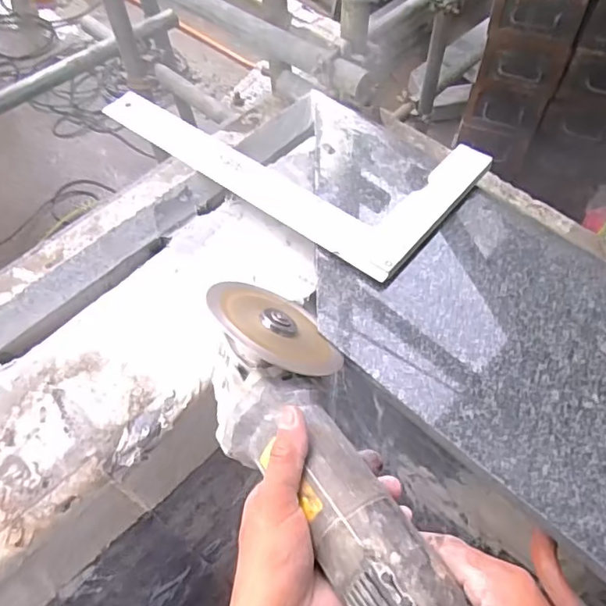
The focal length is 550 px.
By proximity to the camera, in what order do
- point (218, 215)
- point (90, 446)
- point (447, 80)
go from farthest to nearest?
point (447, 80) > point (218, 215) > point (90, 446)

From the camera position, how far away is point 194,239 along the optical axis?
0.501m

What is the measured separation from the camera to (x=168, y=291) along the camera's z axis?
0.473m

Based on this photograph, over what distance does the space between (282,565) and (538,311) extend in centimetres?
26.8

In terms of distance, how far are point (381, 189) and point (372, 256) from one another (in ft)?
0.270

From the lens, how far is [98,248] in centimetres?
48.2

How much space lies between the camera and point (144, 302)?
1.539 feet

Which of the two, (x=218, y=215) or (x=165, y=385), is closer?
(x=165, y=385)

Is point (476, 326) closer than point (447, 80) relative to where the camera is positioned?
Yes

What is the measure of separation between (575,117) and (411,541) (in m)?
1.579

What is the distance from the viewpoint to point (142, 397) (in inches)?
16.62

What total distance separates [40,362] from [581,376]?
41.1 cm

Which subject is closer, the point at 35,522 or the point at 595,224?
the point at 35,522

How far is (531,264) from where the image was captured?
0.447m

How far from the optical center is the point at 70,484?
0.388 meters

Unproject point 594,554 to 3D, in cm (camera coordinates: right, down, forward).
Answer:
(17.6, 15.2, 33.2)

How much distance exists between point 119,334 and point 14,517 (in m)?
0.150

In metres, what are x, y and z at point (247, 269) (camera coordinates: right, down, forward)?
(-0.049, -0.030, 0.485)

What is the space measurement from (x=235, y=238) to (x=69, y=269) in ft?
0.475

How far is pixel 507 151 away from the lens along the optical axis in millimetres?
1678

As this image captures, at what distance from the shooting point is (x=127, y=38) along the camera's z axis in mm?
1433

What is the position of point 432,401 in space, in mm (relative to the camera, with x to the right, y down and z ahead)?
(91, 70, 387)

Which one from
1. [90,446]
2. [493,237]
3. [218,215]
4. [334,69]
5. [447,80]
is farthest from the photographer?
[447,80]
